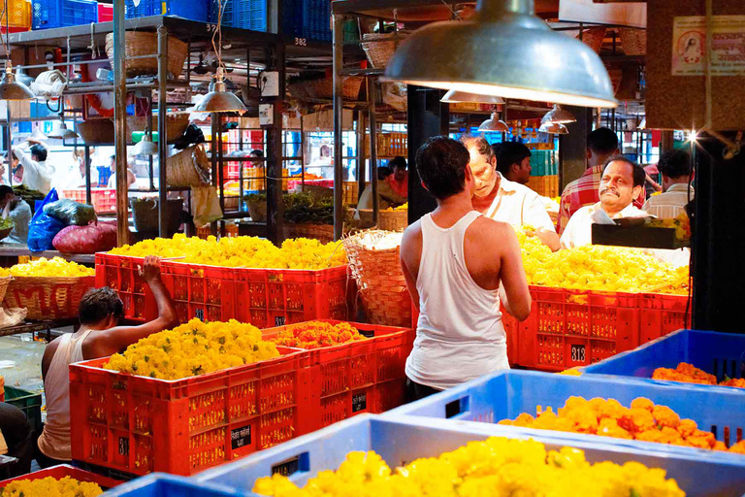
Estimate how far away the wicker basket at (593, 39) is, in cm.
766.4
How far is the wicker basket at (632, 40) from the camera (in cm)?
771.5
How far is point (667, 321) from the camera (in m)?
4.586
